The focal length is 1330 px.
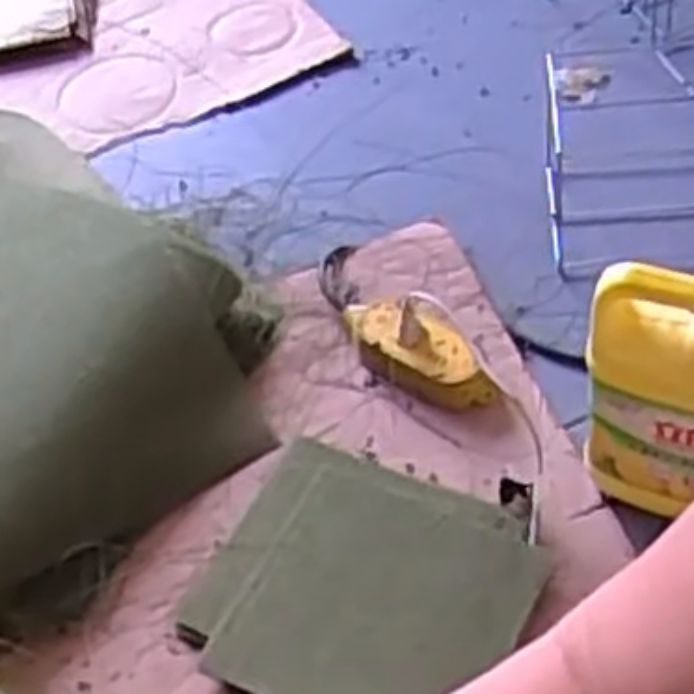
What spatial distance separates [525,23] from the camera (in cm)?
137.9

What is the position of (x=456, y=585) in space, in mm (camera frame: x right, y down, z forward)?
(77, 166, 940)

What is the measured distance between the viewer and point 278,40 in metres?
1.370

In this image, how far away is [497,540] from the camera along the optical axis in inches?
37.71

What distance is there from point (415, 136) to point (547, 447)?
0.380 meters

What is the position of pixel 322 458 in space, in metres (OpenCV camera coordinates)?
(-0.018, 0.084, 1.020)

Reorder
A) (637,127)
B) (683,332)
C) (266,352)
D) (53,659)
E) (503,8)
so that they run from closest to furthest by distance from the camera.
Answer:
(683,332), (53,659), (266,352), (637,127), (503,8)

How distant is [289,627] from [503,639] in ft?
0.483

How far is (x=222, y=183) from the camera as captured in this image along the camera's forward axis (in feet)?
4.069

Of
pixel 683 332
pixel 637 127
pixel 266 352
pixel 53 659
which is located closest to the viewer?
pixel 683 332

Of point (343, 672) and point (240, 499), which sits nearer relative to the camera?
point (343, 672)

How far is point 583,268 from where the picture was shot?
3.710 ft

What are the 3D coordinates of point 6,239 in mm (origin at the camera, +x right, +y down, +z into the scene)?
(-277, -89, 1101)

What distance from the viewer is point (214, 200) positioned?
1.219 m

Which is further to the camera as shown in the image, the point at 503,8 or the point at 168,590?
the point at 503,8

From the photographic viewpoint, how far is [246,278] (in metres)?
1.149

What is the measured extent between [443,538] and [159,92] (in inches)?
23.44

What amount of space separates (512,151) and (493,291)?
0.176 meters

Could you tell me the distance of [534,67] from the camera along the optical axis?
1.323 metres

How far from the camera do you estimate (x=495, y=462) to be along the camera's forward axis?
39.63 inches

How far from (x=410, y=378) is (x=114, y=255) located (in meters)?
0.257

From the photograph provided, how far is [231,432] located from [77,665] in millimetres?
215

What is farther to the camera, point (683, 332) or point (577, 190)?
point (577, 190)
